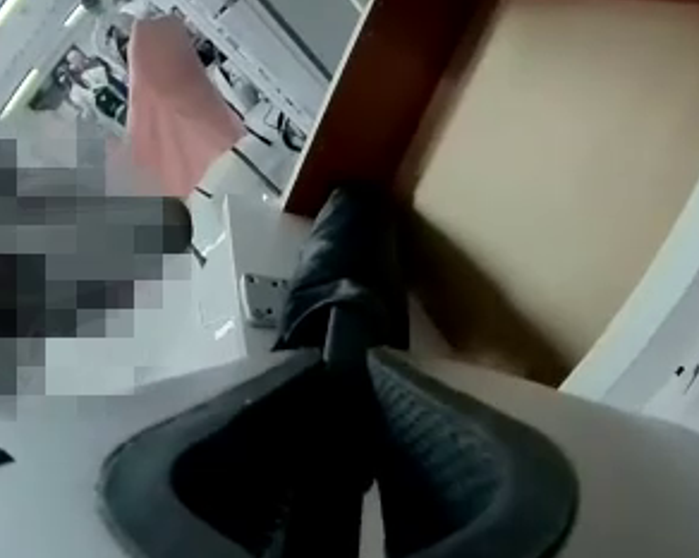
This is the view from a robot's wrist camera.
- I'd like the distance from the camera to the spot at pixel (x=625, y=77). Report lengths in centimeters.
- about 16.2 centimeters
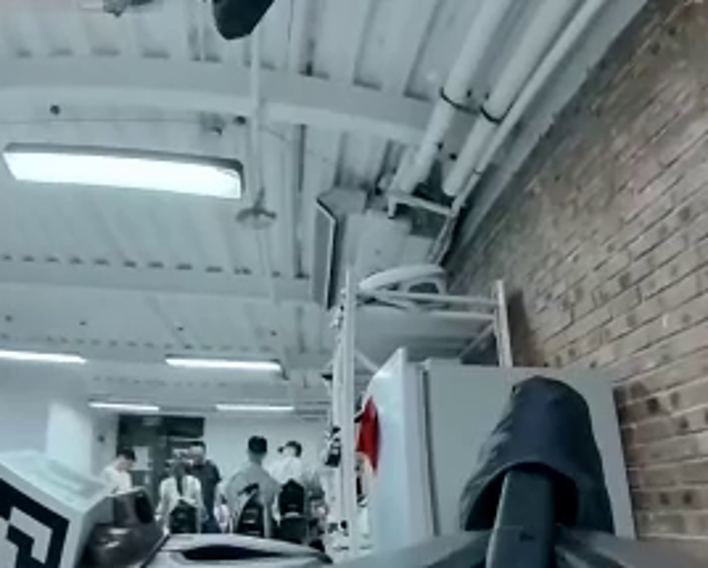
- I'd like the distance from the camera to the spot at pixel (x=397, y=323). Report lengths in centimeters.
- about 152.1 centimeters
